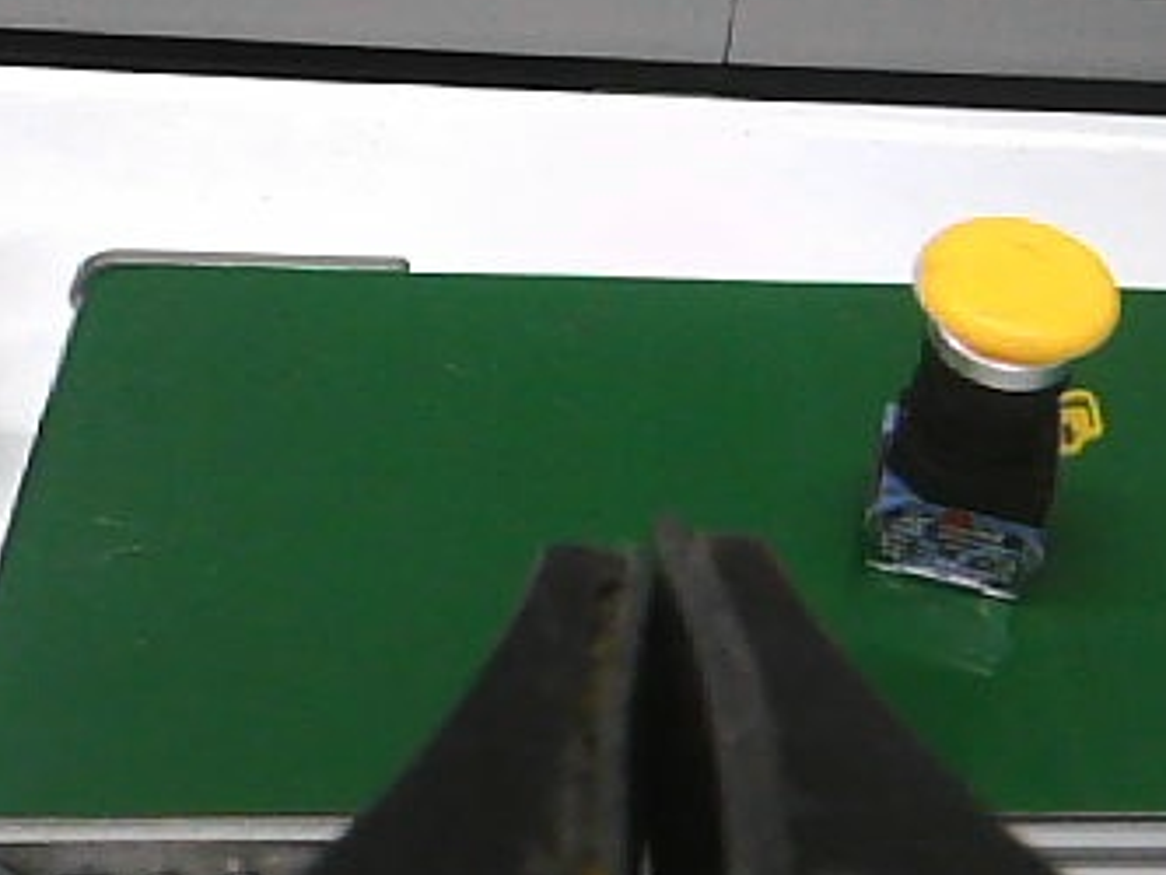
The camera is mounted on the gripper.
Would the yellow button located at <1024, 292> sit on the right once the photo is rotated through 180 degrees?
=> no
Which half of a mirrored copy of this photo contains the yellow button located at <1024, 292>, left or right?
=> left
